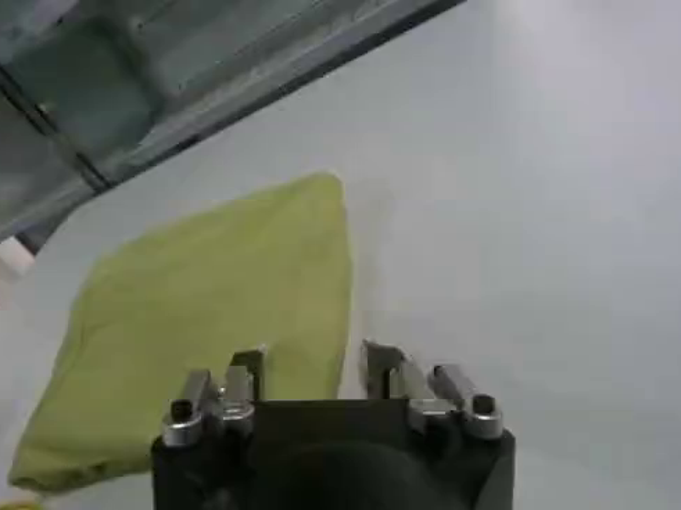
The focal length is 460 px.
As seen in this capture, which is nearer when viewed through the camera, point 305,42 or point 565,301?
point 565,301

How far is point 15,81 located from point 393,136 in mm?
996

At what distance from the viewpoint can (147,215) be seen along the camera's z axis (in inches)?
21.97

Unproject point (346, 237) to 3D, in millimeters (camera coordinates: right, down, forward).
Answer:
(3, -11, 305)

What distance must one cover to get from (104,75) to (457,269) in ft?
4.31

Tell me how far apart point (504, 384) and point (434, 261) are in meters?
0.09

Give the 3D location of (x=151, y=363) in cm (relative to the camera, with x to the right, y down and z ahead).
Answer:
(-12.7, 7.3, 29.9)

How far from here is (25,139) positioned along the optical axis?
156.2 centimetres

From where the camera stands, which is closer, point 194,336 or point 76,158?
point 194,336

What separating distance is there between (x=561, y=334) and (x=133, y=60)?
1.49 m

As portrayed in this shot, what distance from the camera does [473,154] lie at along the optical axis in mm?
310

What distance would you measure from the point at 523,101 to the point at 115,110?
1201mm

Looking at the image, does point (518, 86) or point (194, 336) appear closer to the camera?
point (194, 336)

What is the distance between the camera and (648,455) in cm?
14.8

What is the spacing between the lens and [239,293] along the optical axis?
1.026 ft

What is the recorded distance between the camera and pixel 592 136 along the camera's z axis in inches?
10.53

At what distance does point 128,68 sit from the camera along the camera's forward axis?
1329 millimetres

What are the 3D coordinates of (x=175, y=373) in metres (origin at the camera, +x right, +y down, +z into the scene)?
(-0.105, 0.075, 0.282)

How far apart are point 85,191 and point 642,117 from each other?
1.30m

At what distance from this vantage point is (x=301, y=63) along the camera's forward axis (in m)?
1.00

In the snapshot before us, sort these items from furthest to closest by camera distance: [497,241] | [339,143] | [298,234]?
[339,143], [298,234], [497,241]

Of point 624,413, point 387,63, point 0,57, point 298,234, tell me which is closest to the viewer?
point 624,413

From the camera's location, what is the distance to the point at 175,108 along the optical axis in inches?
51.37
